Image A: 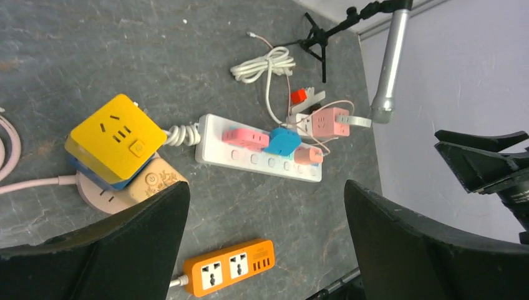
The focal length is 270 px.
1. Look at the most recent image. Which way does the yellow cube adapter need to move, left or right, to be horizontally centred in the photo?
right
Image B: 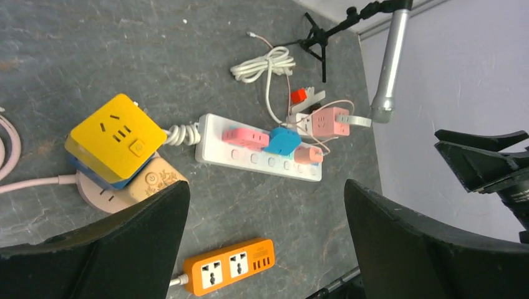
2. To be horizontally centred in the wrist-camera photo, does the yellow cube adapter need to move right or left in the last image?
right
